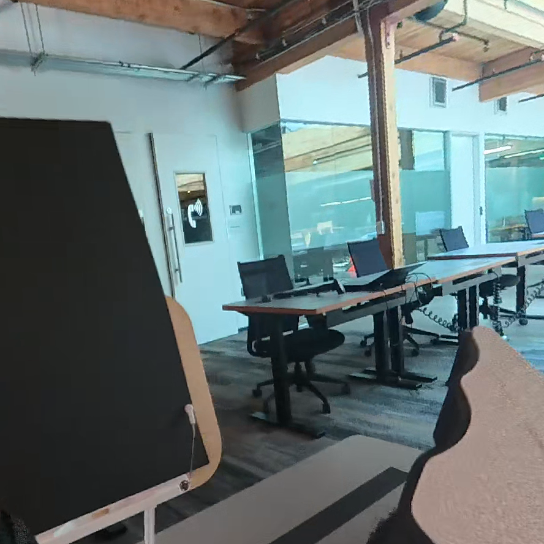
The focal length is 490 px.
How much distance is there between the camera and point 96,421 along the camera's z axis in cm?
48.4

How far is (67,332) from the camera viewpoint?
496 millimetres

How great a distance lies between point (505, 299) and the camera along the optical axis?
5336mm

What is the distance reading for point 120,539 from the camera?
182.6 cm

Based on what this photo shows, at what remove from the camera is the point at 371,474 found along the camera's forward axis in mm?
846

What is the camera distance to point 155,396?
0.537 m

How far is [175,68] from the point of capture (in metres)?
5.285
